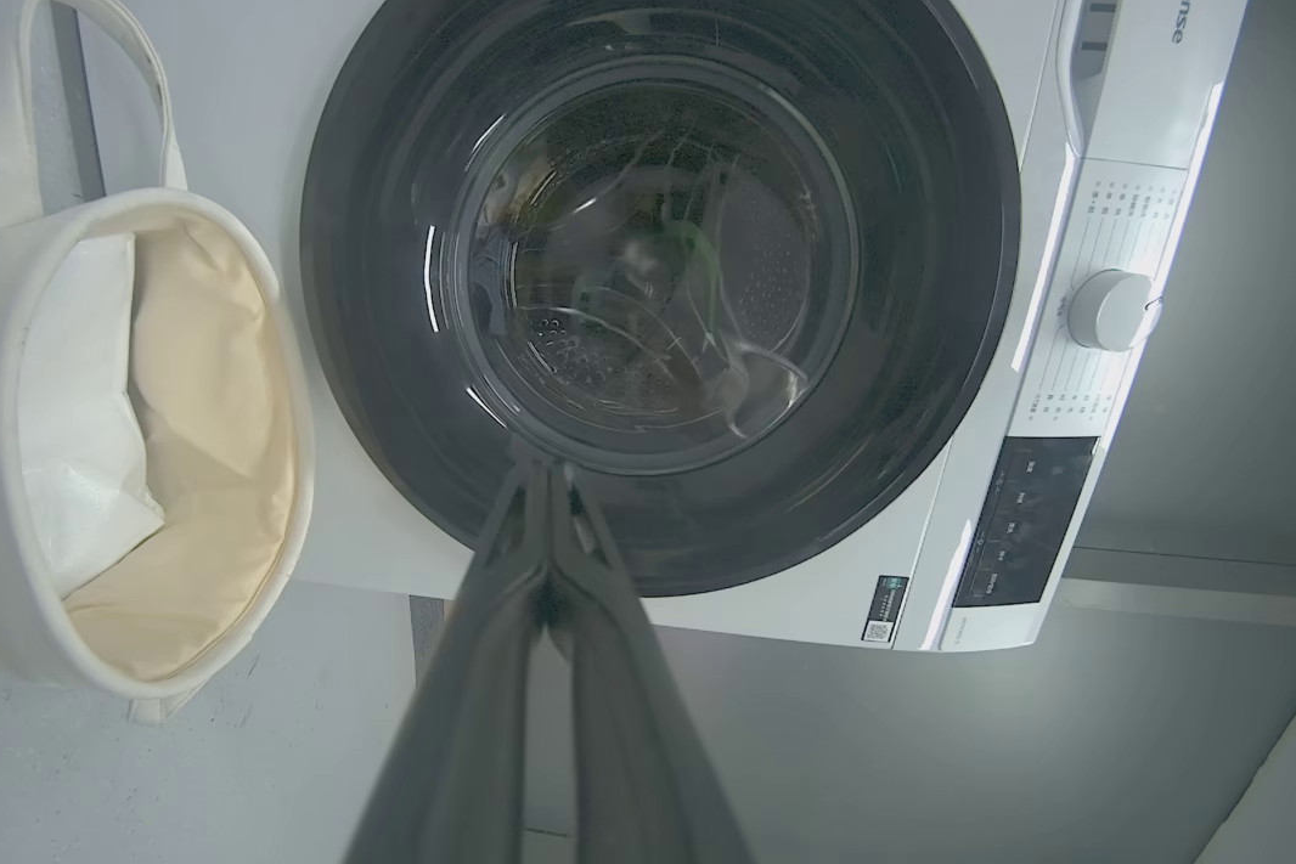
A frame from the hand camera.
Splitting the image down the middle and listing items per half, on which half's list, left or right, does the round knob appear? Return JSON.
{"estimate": "right"}
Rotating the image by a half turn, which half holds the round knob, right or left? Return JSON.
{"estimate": "left"}
